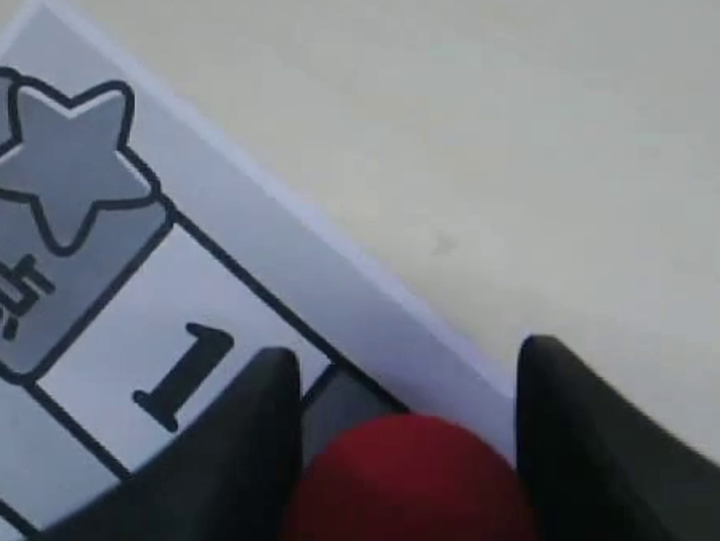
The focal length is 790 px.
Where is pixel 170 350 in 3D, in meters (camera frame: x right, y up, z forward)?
(-0.040, -0.017, 0.171)

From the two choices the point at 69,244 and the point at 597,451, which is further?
the point at 69,244

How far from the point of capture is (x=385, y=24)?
0.575ft

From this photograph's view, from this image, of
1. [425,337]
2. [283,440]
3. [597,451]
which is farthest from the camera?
[425,337]

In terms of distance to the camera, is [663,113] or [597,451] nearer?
[597,451]

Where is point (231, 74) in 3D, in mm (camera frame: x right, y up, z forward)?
(-29, 44, 175)

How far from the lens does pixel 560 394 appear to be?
0.10 m

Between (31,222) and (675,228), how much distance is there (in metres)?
0.14

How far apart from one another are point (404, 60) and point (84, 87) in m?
0.07

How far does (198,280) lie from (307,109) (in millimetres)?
44

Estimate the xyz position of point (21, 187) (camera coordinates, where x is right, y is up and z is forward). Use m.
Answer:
(-0.074, 0.018, 0.174)

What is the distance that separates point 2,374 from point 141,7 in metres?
0.09

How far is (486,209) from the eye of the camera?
17.2cm

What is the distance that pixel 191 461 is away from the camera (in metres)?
0.08

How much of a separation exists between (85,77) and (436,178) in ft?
0.27

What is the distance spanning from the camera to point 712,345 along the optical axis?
17.0cm

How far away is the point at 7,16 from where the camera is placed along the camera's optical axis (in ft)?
0.58

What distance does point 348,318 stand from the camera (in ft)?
0.56

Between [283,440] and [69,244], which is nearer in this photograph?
[283,440]

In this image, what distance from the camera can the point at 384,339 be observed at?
6.72 inches

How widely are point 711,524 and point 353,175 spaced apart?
0.386 feet

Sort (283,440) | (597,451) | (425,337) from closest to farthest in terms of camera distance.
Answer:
(597,451) → (283,440) → (425,337)

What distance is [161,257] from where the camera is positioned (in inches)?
6.79
